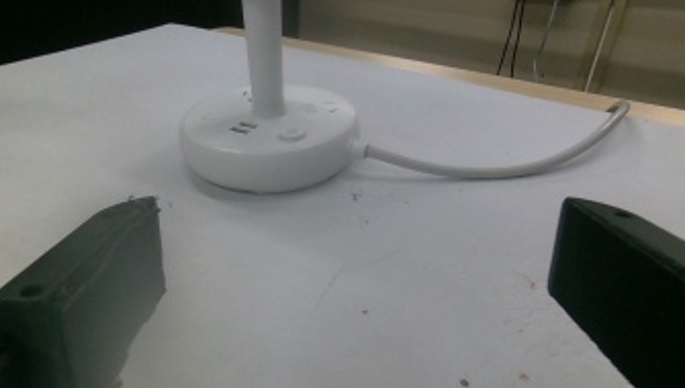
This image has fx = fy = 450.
How far does pixel (74, 31) lie from the point of view of this shot? 0.837 m
Pixel (667, 74) or pixel (336, 372), which one's closer? pixel (336, 372)
For pixel (358, 9) and pixel (520, 154), which is farther from the camera? pixel (358, 9)
From the camera, how far is pixel (614, 41)? 1.253 m
Kindly provide the distance between pixel (358, 9) and pixel (164, 329). 1.611 m
